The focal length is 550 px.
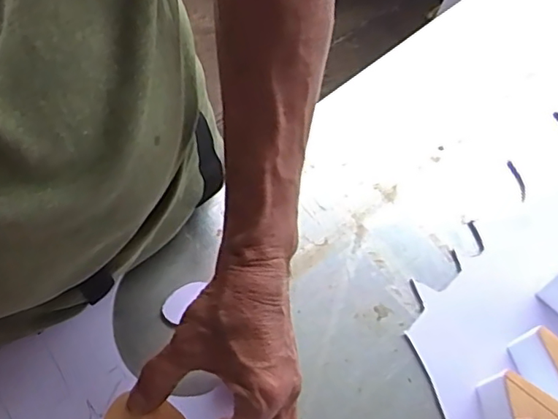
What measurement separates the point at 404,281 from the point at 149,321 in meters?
0.22

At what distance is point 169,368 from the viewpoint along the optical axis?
0.34m

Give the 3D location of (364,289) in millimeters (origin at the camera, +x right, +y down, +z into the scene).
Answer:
(67, 67, 474)

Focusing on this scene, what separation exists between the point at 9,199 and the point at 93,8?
9.5 cm

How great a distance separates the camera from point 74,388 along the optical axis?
39.1 cm

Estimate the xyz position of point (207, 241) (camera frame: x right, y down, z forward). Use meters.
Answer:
(-0.064, 0.028, 0.471)

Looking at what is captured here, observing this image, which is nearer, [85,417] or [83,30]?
[83,30]

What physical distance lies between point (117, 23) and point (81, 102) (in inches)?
1.66

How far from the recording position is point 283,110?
334mm

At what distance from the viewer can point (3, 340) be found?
35.7 centimetres

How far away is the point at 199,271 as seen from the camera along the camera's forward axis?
1.471 ft

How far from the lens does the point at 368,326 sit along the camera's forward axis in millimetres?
459

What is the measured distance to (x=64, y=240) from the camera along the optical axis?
25.7cm

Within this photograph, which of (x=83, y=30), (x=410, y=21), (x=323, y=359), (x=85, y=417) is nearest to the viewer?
(x=83, y=30)

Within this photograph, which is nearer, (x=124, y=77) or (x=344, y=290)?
(x=124, y=77)

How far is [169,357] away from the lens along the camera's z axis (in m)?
0.34

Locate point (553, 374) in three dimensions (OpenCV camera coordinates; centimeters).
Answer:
(18.3, 11.5, 41.7)

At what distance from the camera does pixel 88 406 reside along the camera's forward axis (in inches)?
15.14

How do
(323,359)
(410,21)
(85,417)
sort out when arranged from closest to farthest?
(85,417) < (323,359) < (410,21)

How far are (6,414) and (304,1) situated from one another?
0.35m

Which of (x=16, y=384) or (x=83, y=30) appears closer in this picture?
(x=83, y=30)

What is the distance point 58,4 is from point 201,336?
0.21 m

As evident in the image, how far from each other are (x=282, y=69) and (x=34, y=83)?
150 millimetres
